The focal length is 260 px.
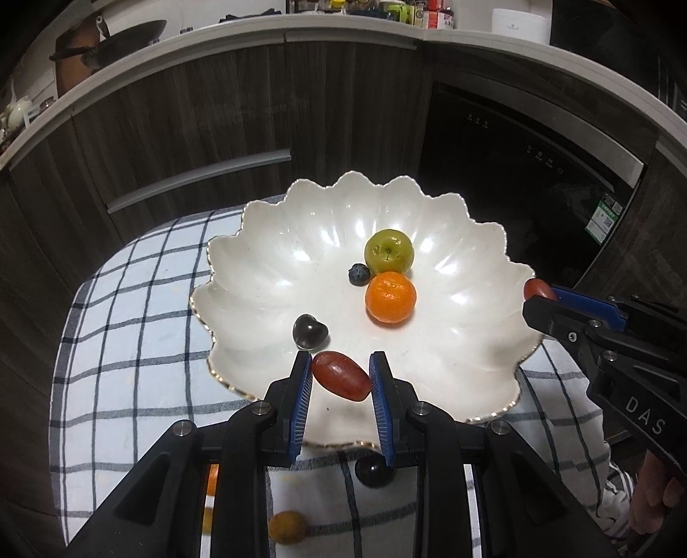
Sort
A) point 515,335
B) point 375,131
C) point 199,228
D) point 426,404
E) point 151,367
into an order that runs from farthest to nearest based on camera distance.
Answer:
point 375,131
point 199,228
point 151,367
point 515,335
point 426,404

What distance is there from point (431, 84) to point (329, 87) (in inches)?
11.50

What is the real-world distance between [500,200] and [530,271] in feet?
1.365

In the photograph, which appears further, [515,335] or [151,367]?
[151,367]

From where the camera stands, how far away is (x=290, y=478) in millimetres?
154

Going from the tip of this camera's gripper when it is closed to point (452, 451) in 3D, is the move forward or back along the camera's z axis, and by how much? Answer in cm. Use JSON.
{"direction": "back", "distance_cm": 7.3}

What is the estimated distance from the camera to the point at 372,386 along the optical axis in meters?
0.112

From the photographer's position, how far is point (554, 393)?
0.576 feet

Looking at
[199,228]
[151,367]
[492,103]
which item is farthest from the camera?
[492,103]

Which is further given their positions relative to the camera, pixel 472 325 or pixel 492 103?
pixel 492 103

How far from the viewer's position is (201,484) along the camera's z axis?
56mm

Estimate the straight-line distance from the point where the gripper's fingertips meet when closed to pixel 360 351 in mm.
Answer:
88

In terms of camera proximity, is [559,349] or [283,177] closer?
[559,349]

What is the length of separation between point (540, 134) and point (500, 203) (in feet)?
0.670

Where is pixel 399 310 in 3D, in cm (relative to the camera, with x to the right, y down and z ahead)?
(4.9, 1.6, 21.3)

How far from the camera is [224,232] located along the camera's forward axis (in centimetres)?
32.1

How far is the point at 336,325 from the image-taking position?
0.762 ft

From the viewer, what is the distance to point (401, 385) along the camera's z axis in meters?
0.095

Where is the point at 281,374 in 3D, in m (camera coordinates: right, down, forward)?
(-0.044, 0.062, 0.187)

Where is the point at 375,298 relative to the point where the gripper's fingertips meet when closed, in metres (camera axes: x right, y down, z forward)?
(0.029, -0.029, 0.084)

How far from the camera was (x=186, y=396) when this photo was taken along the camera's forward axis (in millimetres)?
187

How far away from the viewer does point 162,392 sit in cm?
18.5

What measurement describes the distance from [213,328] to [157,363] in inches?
4.09

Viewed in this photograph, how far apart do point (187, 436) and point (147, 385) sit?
190 mm

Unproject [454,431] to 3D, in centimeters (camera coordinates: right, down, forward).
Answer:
(3.4, 4.2, 6.5)

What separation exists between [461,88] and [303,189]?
0.542 meters

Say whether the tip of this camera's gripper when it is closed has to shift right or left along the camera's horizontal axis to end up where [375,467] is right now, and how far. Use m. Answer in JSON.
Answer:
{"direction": "right", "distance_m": 0.024}
